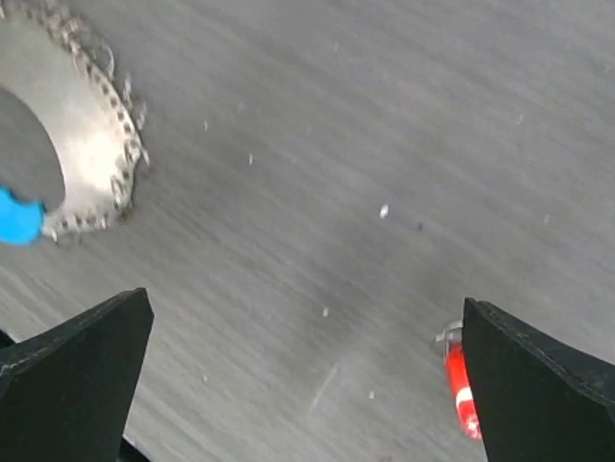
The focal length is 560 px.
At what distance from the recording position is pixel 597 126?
0.910 ft

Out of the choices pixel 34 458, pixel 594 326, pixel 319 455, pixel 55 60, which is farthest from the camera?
pixel 55 60

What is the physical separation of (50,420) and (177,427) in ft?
0.749

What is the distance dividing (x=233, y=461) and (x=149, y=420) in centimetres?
5.4

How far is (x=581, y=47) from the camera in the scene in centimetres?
28.2

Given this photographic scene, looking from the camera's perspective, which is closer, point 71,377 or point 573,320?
point 71,377

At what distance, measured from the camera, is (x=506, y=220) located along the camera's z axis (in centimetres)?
28.2

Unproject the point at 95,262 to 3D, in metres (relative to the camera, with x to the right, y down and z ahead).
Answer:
(-0.126, 0.019, 0.329)

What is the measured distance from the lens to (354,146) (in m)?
0.303

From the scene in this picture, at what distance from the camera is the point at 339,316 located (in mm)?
295

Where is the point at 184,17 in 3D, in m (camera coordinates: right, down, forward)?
(-0.073, -0.127, 0.332)

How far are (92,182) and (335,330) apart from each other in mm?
170

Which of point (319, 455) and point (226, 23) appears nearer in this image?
point (319, 455)

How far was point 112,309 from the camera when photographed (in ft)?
0.423

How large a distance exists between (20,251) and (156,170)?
101 millimetres

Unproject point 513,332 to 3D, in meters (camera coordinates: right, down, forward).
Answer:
(0.043, 0.021, 0.115)

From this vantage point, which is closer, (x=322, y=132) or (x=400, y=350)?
(x=400, y=350)

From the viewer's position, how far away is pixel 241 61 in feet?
1.056

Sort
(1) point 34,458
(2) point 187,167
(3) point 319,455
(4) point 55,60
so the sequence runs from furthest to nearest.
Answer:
1. (4) point 55,60
2. (2) point 187,167
3. (3) point 319,455
4. (1) point 34,458

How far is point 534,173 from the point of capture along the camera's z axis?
28.2 centimetres

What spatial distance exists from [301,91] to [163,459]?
22.1 cm

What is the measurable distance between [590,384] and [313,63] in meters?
0.259

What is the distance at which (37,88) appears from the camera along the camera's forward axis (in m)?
0.349
